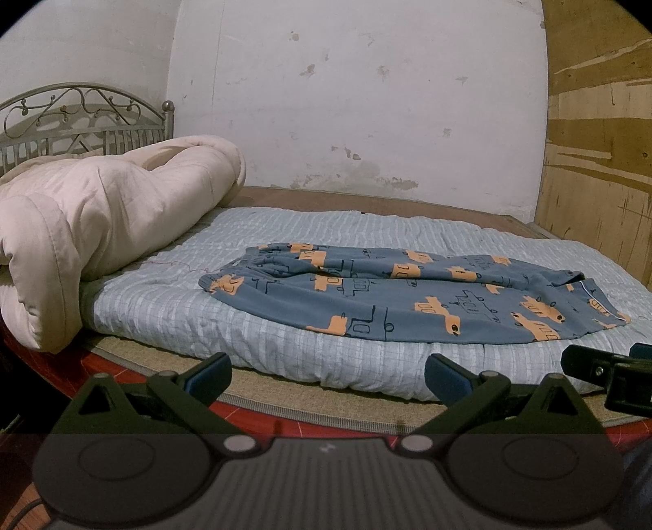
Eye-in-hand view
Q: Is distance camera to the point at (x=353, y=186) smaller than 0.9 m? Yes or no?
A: no
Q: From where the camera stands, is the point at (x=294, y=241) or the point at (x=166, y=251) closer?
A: point at (x=166, y=251)
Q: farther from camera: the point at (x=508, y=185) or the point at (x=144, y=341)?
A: point at (x=508, y=185)
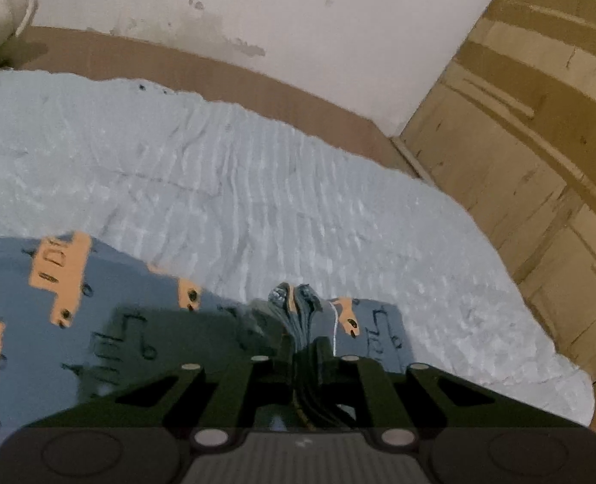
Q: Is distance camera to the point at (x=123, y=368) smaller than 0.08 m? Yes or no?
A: no
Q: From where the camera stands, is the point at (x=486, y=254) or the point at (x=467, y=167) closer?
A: point at (x=486, y=254)
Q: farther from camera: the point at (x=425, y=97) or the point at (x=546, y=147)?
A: point at (x=425, y=97)
